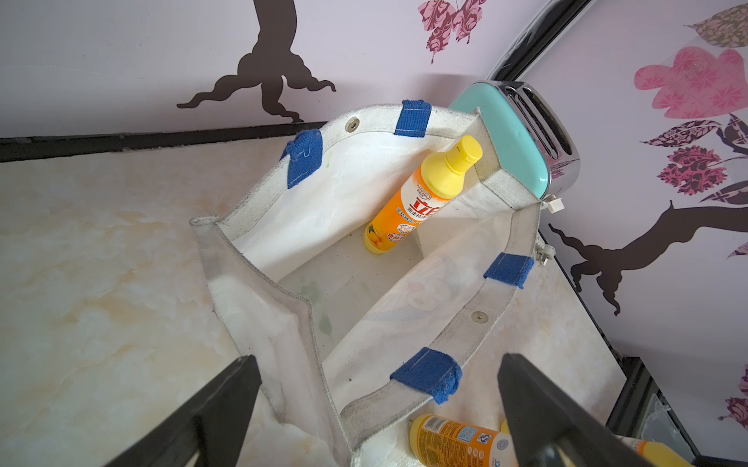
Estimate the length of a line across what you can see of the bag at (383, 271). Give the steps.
True size: about 19.3 cm
Opposite edges: (288, 143), (461, 375)
Size in pixels = sqrt((461 - 288)^2 + (375 - 143)^2) = 289 px
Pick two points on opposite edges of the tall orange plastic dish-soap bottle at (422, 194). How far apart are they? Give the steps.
True size: about 5.0 cm
Opposite edges: (406, 181), (438, 208)
Size in pixels = sqrt((438 - 406)^2 + (208 - 181)^2) = 42 px
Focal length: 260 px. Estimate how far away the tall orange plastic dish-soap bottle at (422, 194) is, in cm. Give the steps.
Distance = focal length * true size / size in pixels = 260 * 5.0 / 42 = 31.0 cm
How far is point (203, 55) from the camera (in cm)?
35.0
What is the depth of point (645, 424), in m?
0.55
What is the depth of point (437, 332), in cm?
22.3
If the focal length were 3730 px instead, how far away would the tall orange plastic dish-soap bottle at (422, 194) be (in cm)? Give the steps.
Distance = focal length * true size / size in pixels = 3730 * 5.0 / 42 = 444.0 cm
